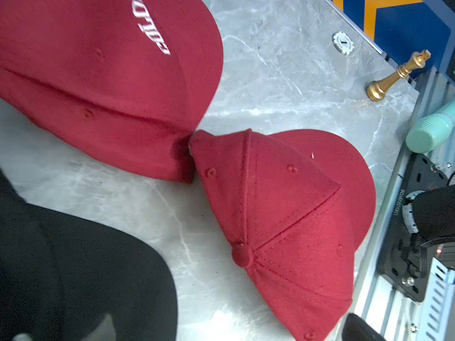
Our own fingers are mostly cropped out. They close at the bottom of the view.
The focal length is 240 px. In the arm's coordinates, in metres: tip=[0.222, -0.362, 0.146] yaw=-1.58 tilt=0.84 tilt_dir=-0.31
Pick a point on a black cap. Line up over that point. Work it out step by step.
Black cap: at (28, 278)
Where the gripper would land: (186, 299)
Gap right in the image: about -0.113 m
Gap up in the image: about 0.018 m
Image right, in the arm's axes = (cos(yaw), sin(yaw)) = (cos(-1.58), sin(-1.58)) = (-0.009, -1.000)
Image up, in the arm's axes = (-sin(yaw), cos(yaw)) = (1.000, -0.009)
Move = gap right * image right + gap up * image up = -0.113 * (-0.009, -1.000) + 0.018 * (1.000, -0.009) = (0.019, 0.113) m
New position = tip + move = (0.222, -0.362) + (0.019, 0.113) = (0.241, -0.249) m
Distance to move = sqrt(0.019^2 + 0.113^2) = 0.115 m
Already lined up (within 0.02 m)? 0.115 >= 0.02, so no
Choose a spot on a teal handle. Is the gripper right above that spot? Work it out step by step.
Teal handle: at (440, 118)
Where the gripper would land: (186, 299)
Gap right in the image: about 0.351 m
Gap up in the image: about 0.223 m
Image right, in the arm's axes = (cos(yaw), sin(yaw)) = (cos(-1.58), sin(-1.58)) = (-0.009, -1.000)
Image up, in the arm's axes = (-sin(yaw), cos(yaw)) = (1.000, -0.009)
Move = gap right * image right + gap up * image up = 0.351 * (-0.009, -1.000) + 0.223 * (1.000, -0.009) = (0.220, -0.353) m
New position = tip + move = (0.222, -0.362) + (0.220, -0.353) = (0.442, -0.715) m
Distance to move = sqrt(0.220^2 + (-0.353)^2) = 0.416 m
Lined up (within 0.02 m)? 0.416 >= 0.02, so no
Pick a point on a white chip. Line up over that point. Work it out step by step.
White chip: at (342, 42)
Where the gripper would land: (186, 299)
Gap right in the image: about 0.228 m
Gap up in the image: about 0.352 m
Image right, in the arm's axes = (cos(yaw), sin(yaw)) = (cos(-1.58), sin(-1.58)) = (-0.009, -1.000)
Image up, in the arm's axes = (-sin(yaw), cos(yaw)) = (1.000, -0.009)
Move = gap right * image right + gap up * image up = 0.228 * (-0.009, -1.000) + 0.352 * (1.000, -0.009) = (0.350, -0.231) m
New position = tip + move = (0.222, -0.362) + (0.350, -0.231) = (0.572, -0.593) m
Distance to move = sqrt(0.350^2 + (-0.231)^2) = 0.419 m
Already lined up (within 0.02 m)? 0.419 >= 0.02, so no
